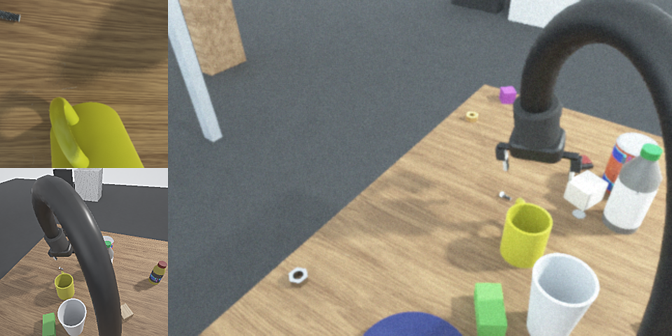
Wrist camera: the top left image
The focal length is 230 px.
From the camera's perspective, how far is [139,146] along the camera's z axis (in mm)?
247

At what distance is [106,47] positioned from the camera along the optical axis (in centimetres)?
18.3

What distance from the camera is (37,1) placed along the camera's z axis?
15.7 centimetres

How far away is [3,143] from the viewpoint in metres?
0.214

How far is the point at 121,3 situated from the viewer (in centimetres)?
16.7

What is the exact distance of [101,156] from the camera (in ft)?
0.505

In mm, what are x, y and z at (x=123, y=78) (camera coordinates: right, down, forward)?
(34, -5, 201)

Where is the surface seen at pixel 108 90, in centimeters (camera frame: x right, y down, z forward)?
(2.2, 0.5, 20.4)

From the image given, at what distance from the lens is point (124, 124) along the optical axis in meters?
0.228

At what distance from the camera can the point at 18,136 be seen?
0.213 meters

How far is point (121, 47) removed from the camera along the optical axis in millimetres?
185
